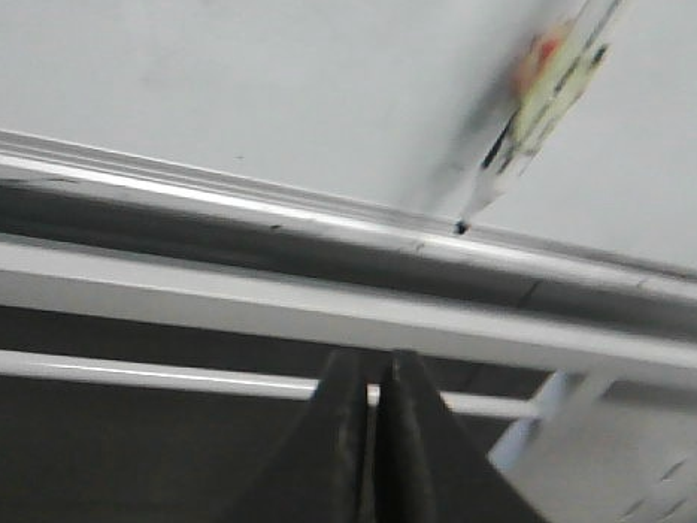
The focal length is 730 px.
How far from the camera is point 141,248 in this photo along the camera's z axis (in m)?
0.294

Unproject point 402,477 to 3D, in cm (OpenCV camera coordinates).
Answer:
(0.6, 2.4, 8.6)

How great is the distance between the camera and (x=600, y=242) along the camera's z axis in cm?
33.7

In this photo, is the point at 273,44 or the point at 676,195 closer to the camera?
the point at 273,44

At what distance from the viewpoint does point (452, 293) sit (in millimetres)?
348

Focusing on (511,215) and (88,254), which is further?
(511,215)

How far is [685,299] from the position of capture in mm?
375

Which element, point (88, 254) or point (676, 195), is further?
point (676, 195)

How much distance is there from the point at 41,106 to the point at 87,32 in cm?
3.1

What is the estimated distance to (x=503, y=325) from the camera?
1.186ft

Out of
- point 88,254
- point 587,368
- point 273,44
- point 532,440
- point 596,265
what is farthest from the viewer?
point 532,440

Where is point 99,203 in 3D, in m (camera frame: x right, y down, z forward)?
(-0.089, -0.021, 0.266)

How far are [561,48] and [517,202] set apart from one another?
0.083 m

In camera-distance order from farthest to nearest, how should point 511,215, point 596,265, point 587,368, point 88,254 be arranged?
1. point 587,368
2. point 596,265
3. point 511,215
4. point 88,254

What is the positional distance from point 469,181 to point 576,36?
0.078 m

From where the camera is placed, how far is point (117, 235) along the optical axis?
285 millimetres

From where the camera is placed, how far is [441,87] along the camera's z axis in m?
0.263

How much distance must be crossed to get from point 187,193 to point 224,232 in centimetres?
2.7

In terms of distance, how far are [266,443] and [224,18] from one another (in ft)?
0.801

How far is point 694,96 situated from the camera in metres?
0.288

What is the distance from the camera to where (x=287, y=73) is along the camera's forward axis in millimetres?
247

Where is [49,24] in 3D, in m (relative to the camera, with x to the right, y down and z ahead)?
(-0.090, -0.071, 0.222)

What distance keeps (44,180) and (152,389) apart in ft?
0.429
